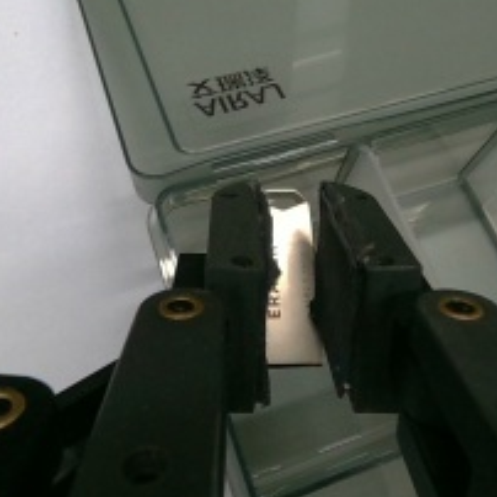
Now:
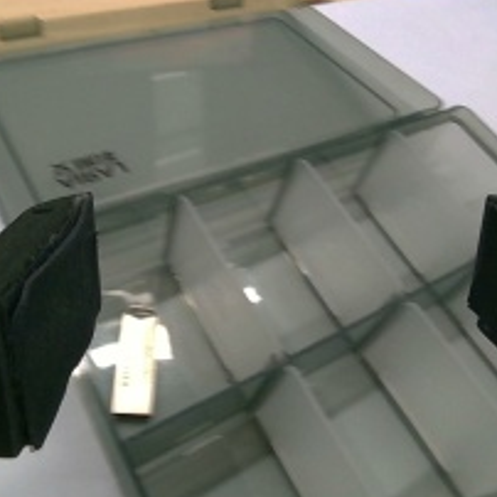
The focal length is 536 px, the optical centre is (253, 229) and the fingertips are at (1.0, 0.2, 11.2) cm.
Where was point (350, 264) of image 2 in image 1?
out of view
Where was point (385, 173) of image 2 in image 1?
out of view
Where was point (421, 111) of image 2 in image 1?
out of view
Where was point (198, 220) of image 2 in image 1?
[382, 177]
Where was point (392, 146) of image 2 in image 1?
out of view
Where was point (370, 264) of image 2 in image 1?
out of view
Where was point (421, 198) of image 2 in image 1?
out of view
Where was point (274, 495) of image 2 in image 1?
out of view
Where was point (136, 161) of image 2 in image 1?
[290, 79]
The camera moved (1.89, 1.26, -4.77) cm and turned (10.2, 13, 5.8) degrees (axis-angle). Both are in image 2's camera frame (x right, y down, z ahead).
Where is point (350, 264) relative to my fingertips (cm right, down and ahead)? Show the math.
In image 1: out of view, so can't triangulate
Depth by eye ≈ 19.0 cm
Right of the camera = (x − centre x) × depth / focal length = (350 − 253) × 19.0 / 536 = 3.4 cm
Down from the camera = (y − centre y) × depth / focal length = (264 − 229) × 19.0 / 536 = 1.2 cm
From the fingertips = (right, down, depth) − fingertips = (3.4, 1.2, 19.0) − (1.0, 0.2, 11.2) = (2.4, 1.0, 7.8) cm
Between the fingers? no
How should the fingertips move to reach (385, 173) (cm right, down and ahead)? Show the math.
In image 1: out of view, so can't triangulate
Depth by eye ≈ 22.8 cm
Right of the camera = (x − centre x) × depth / focal length = (385 − 253) × 22.8 / 536 = 5.6 cm
Down from the camera = (y − centre y) × depth / focal length = (173 − 229) × 22.8 / 536 = -2.4 cm
From the fingertips = (right, down, depth) − fingertips = (5.6, -2.4, 22.8) − (1.0, 0.2, 11.2) = (4.6, -2.6, 11.6) cm
Between the fingers? no
